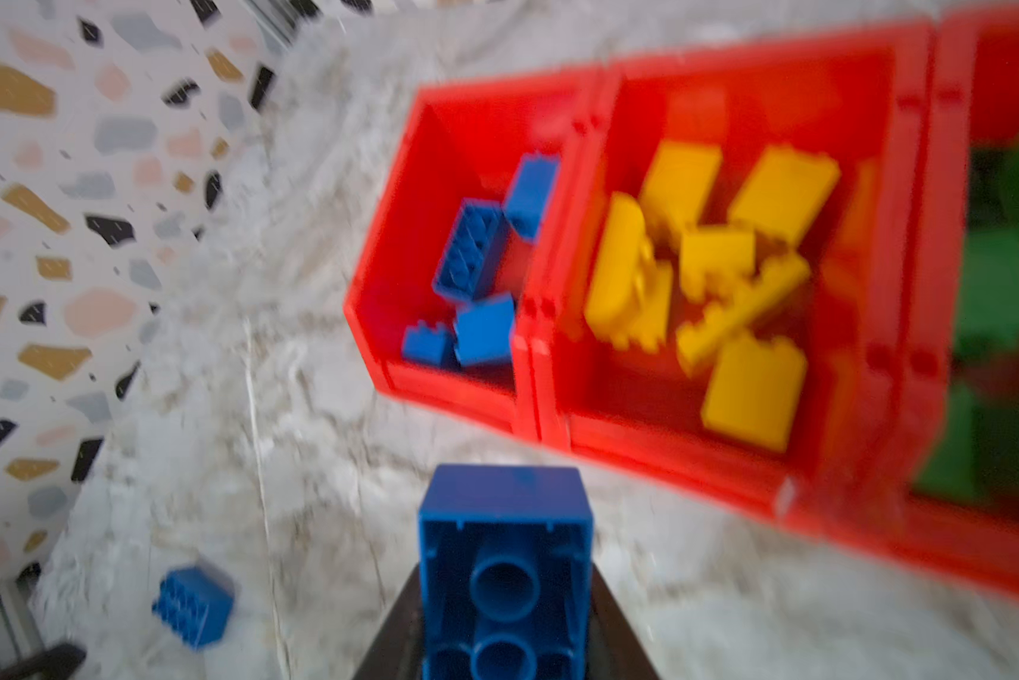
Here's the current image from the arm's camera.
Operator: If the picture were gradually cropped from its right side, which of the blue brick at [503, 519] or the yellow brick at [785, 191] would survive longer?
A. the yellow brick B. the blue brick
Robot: B
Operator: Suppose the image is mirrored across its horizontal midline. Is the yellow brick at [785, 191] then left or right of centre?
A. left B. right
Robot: B
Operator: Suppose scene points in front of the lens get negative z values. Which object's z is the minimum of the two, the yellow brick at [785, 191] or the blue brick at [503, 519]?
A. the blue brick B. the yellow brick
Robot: B
